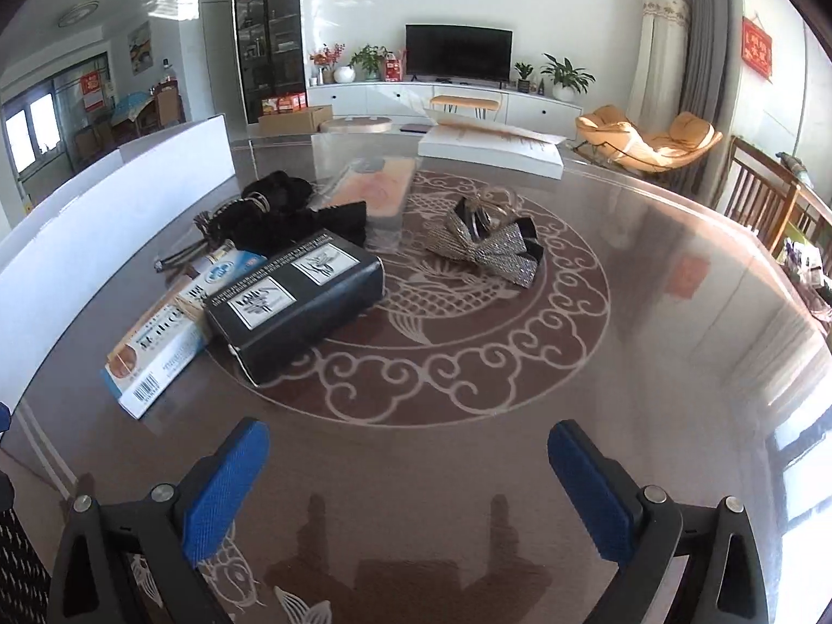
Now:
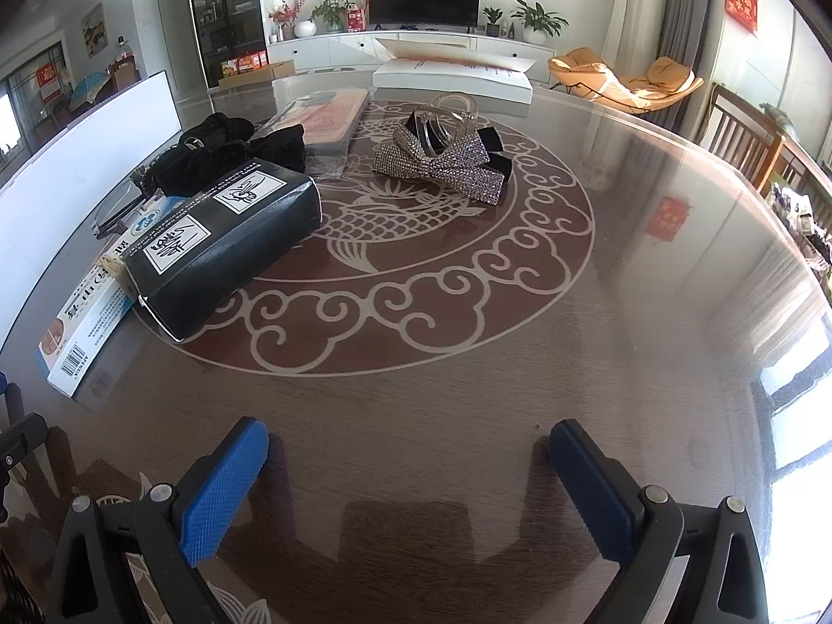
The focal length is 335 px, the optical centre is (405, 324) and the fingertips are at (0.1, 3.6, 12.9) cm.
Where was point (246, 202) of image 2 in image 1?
[325, 275]
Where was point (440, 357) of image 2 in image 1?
[481, 417]
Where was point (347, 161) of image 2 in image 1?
[401, 236]
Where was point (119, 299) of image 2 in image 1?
[195, 339]
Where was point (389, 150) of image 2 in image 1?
[440, 232]
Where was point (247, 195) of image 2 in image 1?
[324, 268]
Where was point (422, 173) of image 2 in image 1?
[468, 257]
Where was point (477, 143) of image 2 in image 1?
[516, 234]
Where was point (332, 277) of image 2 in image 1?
[394, 345]
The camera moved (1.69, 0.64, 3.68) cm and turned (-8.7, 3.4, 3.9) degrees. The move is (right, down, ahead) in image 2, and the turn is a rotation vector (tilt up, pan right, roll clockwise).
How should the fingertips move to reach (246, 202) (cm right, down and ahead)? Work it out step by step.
In image 1: (325, 275)
Lens distortion: too large to triangulate
Depth ≈ 14.1 cm
Right of the camera ≈ -7.7 cm
Down from the camera ≈ -5.9 cm
Offset = (right, down, depth) - fingertips = (-7.7, -5.9, 14.1) - (0.1, 3.6, 12.9) = (-7.8, -9.5, 1.2) cm
Between the fingers? no
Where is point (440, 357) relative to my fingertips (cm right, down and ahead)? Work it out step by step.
In image 1: (481, 417)
Lens distortion: too large to triangulate
Depth ≈ 13.2 cm
Right of the camera = (x - centre x) × depth / focal length = (440 - 405) × 13.2 / 335 = 1.4 cm
Down from the camera = (y - centre y) × depth / focal length = (357 - 324) × 13.2 / 335 = 1.3 cm
Offset = (right, down, depth) - fingertips = (1.4, 1.3, 13.2) - (0.1, 3.6, 12.9) = (1.3, -2.3, 0.3) cm
Between the fingers? no
